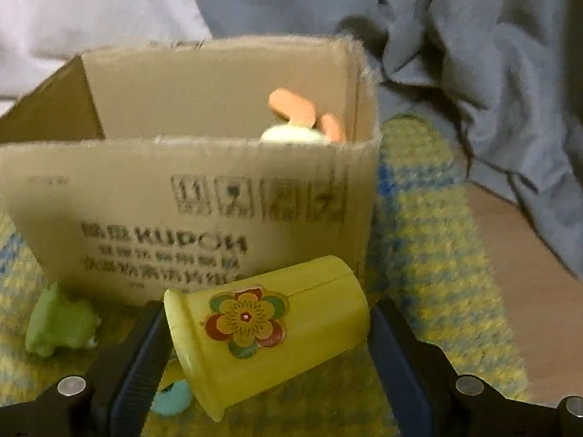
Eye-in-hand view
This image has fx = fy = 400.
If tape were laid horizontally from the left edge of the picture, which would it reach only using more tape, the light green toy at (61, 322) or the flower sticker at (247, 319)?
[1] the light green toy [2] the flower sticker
2
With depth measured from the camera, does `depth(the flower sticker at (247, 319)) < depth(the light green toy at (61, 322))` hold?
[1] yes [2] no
1
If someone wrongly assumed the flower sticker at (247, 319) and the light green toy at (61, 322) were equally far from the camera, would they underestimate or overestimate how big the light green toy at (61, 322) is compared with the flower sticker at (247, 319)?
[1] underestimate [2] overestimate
1
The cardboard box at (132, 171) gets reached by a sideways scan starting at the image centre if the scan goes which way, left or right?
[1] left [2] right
1
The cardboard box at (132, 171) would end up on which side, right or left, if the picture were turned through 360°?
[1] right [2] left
2
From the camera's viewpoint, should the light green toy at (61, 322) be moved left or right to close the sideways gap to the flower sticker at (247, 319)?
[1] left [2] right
2
